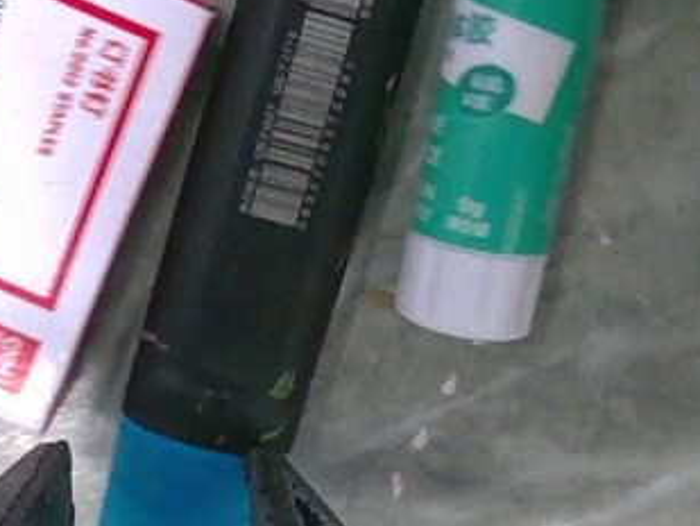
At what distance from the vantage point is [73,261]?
13.8 centimetres

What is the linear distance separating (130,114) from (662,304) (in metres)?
0.086

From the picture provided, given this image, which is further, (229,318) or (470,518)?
(470,518)

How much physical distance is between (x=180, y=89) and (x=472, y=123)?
1.54 inches

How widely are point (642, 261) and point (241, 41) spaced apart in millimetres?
70

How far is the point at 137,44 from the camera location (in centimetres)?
13.1

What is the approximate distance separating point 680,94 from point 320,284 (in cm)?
5.9

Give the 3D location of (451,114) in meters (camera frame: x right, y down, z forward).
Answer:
(0.013, -0.019, 0.136)

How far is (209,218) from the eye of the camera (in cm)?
13.8

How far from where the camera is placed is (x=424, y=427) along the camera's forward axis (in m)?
0.162

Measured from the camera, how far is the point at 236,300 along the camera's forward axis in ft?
0.461

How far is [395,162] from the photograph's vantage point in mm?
152

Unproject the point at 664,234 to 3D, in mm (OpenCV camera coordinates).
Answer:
(46, -4, 157)

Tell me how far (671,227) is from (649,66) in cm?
2.4

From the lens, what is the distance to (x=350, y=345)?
15.9 centimetres

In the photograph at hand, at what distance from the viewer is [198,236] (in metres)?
0.139

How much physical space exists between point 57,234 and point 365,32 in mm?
51

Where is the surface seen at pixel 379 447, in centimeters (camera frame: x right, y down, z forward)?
(0.4, 3.1, 16.3)

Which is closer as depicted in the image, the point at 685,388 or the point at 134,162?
the point at 134,162

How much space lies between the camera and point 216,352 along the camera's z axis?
0.141 metres

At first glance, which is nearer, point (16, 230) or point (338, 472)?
point (16, 230)
